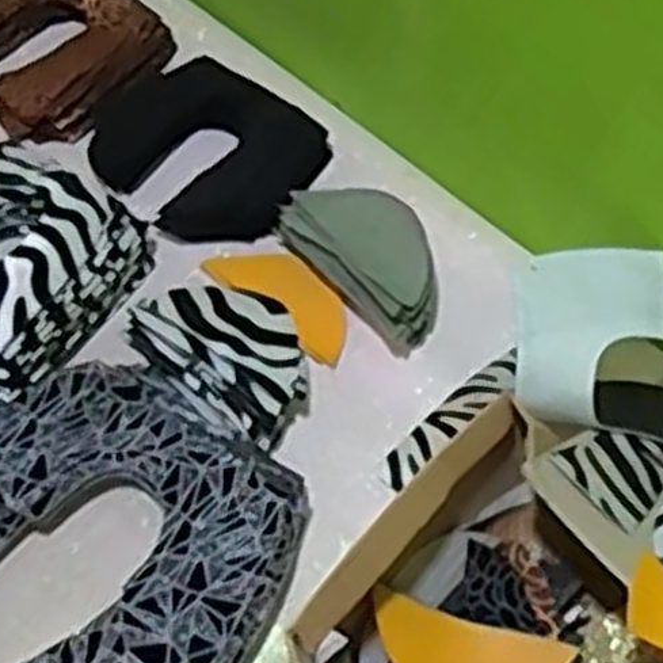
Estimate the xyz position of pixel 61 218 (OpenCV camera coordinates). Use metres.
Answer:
(-0.163, -0.070, 0.681)

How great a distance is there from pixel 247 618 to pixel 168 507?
7.3 centimetres

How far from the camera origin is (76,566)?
1.956ft

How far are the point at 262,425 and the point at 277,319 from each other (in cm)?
6.5

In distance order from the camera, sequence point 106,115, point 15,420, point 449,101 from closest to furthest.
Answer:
point 15,420 < point 449,101 < point 106,115

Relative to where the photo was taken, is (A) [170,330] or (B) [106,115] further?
(B) [106,115]

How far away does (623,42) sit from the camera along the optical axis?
55.5cm

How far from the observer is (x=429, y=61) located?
0.685 metres

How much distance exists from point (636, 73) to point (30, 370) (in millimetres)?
378

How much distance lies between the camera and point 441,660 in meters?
0.519

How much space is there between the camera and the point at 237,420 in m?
0.628

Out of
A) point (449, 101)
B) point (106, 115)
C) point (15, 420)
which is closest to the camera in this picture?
point (15, 420)

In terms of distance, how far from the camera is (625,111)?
1.917ft

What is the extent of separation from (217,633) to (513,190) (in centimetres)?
33.3

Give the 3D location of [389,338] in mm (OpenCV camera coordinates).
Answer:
(35, 4, 651)

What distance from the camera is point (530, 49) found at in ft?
2.023

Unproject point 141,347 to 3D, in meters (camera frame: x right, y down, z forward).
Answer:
(-0.112, 0.008, 0.668)

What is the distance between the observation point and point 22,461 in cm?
60.8

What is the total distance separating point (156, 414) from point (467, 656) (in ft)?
0.698

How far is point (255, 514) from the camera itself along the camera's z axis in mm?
579

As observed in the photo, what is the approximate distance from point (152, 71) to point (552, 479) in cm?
45.5

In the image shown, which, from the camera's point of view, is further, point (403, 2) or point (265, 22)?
point (265, 22)

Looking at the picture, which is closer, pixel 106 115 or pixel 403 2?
pixel 403 2
